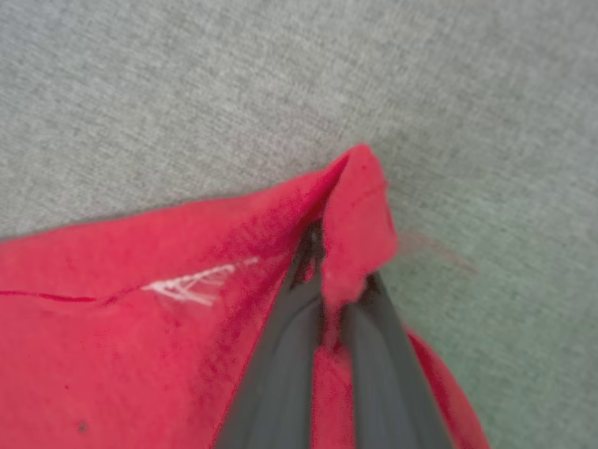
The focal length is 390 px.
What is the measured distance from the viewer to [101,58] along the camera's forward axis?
9.8 centimetres

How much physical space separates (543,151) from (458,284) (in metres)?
0.039

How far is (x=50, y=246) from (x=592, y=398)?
148mm

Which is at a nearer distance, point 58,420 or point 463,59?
point 463,59

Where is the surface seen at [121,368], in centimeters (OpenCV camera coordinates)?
(-4.7, 3.8, 10.6)

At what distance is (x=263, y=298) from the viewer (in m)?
0.100

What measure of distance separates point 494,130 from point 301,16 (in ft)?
0.180

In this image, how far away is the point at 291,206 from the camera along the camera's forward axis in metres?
0.092

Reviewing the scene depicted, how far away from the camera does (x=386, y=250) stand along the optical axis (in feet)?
0.296

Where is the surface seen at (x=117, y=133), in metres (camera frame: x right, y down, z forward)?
(-0.046, -0.023, 0.100)

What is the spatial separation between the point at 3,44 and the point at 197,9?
0.052 meters

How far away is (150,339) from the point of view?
0.103 metres

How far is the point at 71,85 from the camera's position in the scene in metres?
0.100

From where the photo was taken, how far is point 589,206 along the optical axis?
0.297ft

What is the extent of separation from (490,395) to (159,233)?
0.313 feet

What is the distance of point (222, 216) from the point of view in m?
0.096

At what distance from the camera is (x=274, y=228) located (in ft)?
0.309

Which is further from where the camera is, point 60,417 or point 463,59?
point 60,417

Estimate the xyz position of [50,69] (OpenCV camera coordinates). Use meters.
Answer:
(-0.063, -0.040, 0.100)

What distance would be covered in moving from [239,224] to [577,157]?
85mm
